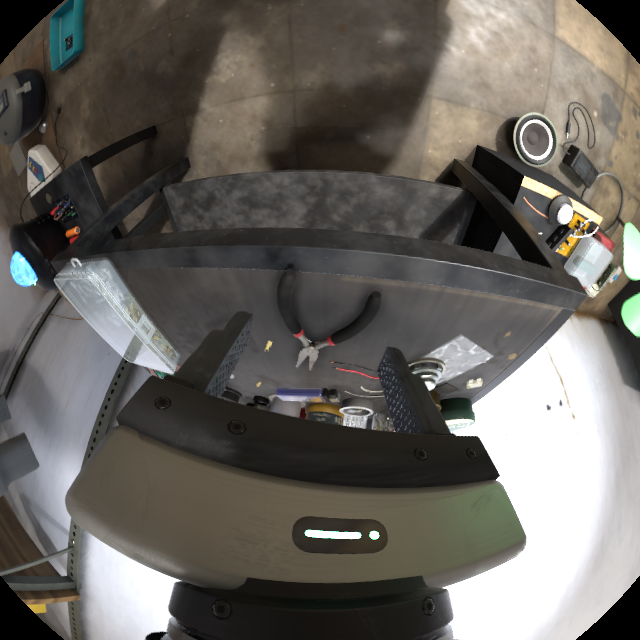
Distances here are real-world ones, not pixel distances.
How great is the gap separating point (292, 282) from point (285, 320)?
0.122 ft

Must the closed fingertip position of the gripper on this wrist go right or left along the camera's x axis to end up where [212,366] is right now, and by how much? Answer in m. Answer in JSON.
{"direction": "left", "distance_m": 0.042}

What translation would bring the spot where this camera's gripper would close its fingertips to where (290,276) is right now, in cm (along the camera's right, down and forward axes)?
(-1.6, -4.0, -1.1)

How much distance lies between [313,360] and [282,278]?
0.098m

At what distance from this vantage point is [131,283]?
0.179 meters

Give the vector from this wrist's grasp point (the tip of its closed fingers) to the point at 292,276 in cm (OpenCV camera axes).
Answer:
(-1.5, -4.0, -1.0)

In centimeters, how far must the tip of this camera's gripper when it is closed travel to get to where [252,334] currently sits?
8.5

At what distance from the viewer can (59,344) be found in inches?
23.10

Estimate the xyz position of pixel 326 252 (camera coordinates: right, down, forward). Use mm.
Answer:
(4, -37, 133)

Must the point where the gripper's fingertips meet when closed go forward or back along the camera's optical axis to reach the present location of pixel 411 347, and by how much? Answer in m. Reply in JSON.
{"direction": "forward", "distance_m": 0.043}

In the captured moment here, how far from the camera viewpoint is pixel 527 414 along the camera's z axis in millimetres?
335

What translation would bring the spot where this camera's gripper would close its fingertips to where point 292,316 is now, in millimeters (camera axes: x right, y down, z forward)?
(-18, -17, 21)

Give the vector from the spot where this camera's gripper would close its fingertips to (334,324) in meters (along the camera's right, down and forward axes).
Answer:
(0.012, -0.012, 0.033)

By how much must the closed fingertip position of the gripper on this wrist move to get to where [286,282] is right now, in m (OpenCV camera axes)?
(-0.019, -0.037, -0.008)

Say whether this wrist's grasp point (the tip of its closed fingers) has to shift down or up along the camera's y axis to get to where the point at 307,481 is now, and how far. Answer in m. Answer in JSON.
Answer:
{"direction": "down", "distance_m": 0.021}

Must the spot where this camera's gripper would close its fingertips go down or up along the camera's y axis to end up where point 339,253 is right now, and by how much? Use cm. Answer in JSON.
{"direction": "up", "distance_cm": 5.2}

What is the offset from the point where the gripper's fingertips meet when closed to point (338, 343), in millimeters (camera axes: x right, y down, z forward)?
(15, 3, 36)

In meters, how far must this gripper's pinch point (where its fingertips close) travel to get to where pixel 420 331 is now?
0.082

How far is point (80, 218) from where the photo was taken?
0.858 ft
